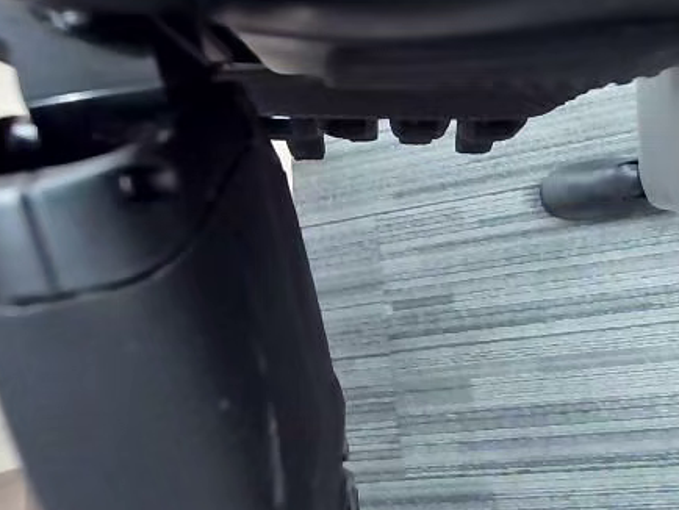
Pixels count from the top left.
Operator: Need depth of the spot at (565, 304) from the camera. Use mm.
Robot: Around 514 mm.
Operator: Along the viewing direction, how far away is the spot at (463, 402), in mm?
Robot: Roughly 529 mm from the viewpoint.
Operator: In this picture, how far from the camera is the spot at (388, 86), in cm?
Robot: Its depth is about 6.8 cm.
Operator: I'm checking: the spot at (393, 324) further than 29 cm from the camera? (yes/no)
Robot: yes
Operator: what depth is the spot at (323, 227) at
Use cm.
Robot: 61.9 cm or so.
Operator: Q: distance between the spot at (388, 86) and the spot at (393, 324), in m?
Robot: I'd say 0.515 m.
